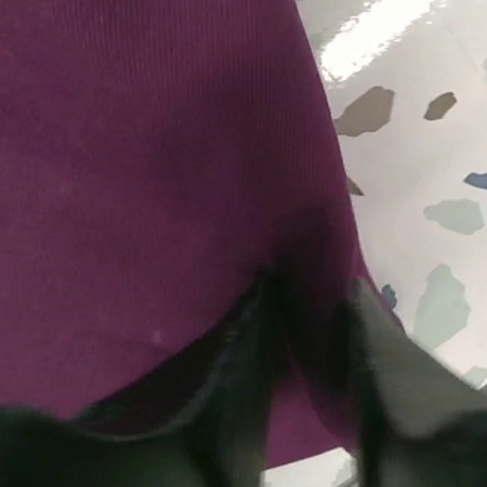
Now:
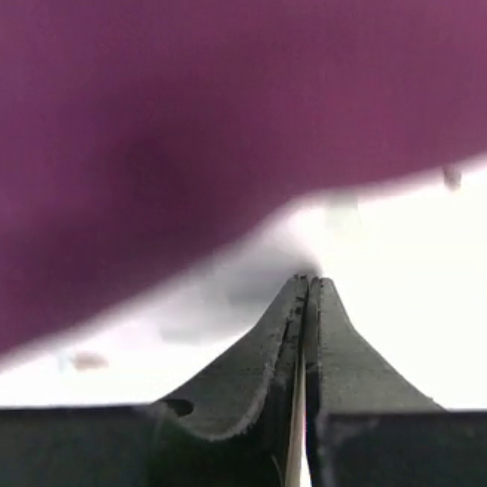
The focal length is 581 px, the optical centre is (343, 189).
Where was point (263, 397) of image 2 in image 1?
on the gripper
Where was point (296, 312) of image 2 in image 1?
on the gripper
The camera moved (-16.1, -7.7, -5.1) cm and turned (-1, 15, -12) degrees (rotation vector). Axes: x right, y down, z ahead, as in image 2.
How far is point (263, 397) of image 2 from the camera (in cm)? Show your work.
In image 1: it moves with the camera, so can't triangulate
Depth ≈ 7.7 cm
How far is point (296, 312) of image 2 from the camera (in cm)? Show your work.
In image 1: it moves with the camera, so can't triangulate
Depth ≈ 11.5 cm
